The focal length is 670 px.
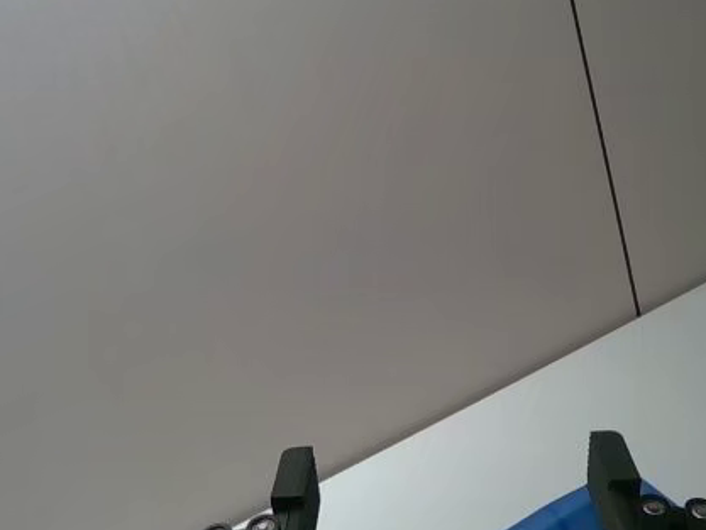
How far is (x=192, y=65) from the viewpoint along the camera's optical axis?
0.49 meters

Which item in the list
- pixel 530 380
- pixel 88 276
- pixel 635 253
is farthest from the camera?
pixel 635 253

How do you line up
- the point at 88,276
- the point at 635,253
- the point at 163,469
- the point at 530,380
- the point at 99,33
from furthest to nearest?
the point at 635,253 > the point at 530,380 > the point at 163,469 > the point at 88,276 > the point at 99,33

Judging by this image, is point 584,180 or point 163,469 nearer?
point 163,469

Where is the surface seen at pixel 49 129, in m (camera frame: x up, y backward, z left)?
(0.092, -0.469, 0.205)

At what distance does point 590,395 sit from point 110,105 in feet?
1.44

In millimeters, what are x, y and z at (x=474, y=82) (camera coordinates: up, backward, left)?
(156, -556, -104)

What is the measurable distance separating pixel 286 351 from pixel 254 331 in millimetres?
32

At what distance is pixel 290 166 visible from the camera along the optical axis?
52.4cm

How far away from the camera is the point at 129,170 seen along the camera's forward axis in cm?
48.9

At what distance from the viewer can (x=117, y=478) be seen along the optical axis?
0.53 m

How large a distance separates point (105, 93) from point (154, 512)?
0.32m

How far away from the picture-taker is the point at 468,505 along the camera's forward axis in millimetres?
487

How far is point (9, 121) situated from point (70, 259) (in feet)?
0.33

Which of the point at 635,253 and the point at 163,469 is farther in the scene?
the point at 635,253

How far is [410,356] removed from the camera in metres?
0.59

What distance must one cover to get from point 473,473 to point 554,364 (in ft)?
0.50

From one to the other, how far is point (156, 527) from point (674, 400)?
1.387ft

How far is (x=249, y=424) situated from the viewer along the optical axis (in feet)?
1.82

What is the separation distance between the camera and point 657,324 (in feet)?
2.04

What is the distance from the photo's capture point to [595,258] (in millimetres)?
633

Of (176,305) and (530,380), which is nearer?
(176,305)

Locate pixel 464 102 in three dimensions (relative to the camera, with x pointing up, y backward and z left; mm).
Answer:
(138, -557, -95)
